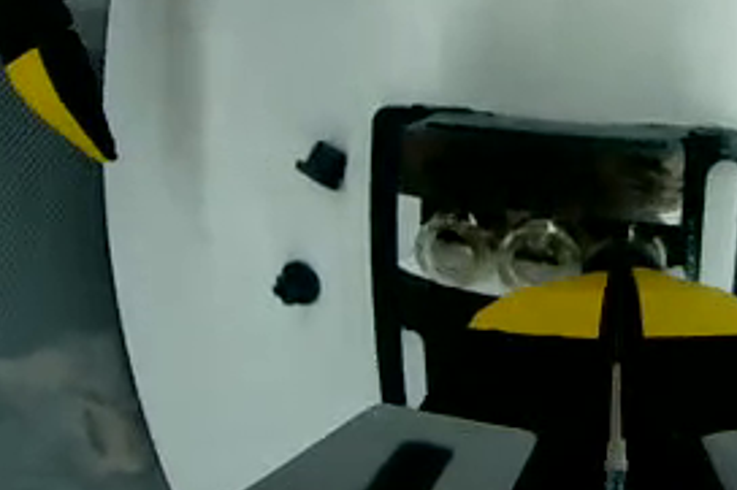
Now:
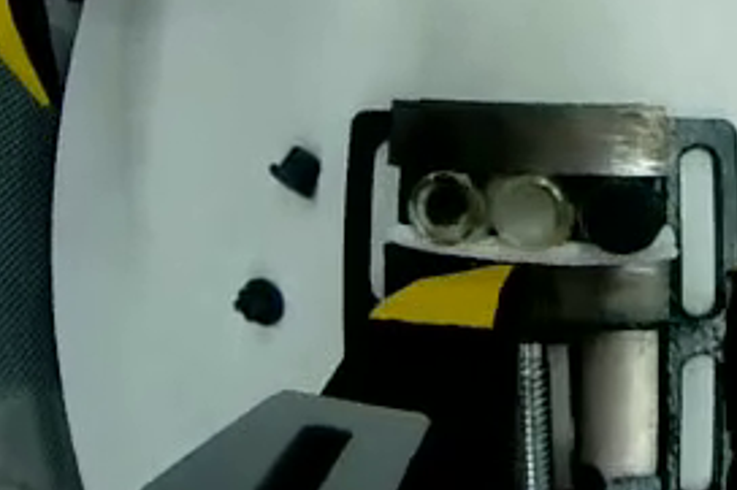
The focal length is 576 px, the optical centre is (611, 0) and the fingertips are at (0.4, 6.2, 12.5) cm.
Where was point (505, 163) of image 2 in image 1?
[517, 205]
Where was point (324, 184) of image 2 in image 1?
[350, 176]
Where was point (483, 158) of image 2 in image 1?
[496, 199]
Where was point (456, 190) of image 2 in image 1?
[464, 233]
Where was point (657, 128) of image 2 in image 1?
[672, 175]
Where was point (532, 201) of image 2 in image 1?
[540, 244]
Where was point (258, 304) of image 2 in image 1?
[296, 290]
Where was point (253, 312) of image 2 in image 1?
[292, 297]
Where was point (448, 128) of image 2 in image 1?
[465, 164]
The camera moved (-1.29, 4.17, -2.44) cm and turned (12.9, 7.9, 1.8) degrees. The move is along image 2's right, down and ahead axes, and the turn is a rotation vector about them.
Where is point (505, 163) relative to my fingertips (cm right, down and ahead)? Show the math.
In image 1: (517, 205)
Lens distortion: small
Corrected for the turn = (517, 205) rotated by (-12.9, -7.9, -1.8) degrees = (426, 383)
Disparity in y = 383 - 163 = 220 px
Pixels from centre = 383 - 0 = 383 px
Depth = (focal length × move down - pixels from centre × move ahead) / disparity = (576 × 4.17 - 383 × (-2.44)) / 220 = (2401.92 - (-934.52)) / 220 = 3336.44 / 220 = 15.2 cm
Right of the camera ≈ -2.9 cm
Down from the camera ≈ 4.5 cm
Offset = (right, down, depth) - fingertips = (-2.9, 4.5, 15.2) - (0.4, 6.2, 12.5) = (-3.3, -1.7, 2.7) cm
Would closing now pinch that exact spot? no
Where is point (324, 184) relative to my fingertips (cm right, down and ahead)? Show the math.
In image 1: (350, 176)
Lens distortion: large, but it has little effect on this depth
Corrected for the turn = (350, 176) rotated by (-12.9, -7.9, -1.8) degrees = (220, 365)
Disparity in y = 365 - 184 = 181 px
Pixels from centre = 365 - 0 = 365 px
Depth = (focal length × move down - pixels from centre × move ahead) / disparity = (576 × 4.17 - 365 × (-2.44)) / 181 = (2401.92 - (-890.6)) / 181 = 3292.52 / 181 = 18.2 cm
Right of the camera ≈ -10.3 cm
Down from the camera ≈ 6.7 cm
Offset = (right, down, depth) - fingertips = (-10.3, 6.7, 18.2) - (0.4, 6.2, 12.5) = (-10.7, 0.5, 5.7) cm
Would closing now pinch that exact spot? no
